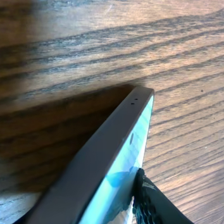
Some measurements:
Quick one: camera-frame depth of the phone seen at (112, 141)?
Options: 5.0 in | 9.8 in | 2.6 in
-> 2.6 in
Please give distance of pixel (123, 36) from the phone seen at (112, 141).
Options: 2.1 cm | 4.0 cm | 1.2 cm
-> 4.0 cm
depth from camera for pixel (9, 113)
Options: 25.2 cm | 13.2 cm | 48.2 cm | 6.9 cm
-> 6.9 cm
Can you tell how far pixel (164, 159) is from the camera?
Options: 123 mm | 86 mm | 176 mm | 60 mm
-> 123 mm
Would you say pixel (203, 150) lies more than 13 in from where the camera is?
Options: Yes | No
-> No
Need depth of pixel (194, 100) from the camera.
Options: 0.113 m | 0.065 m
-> 0.113 m
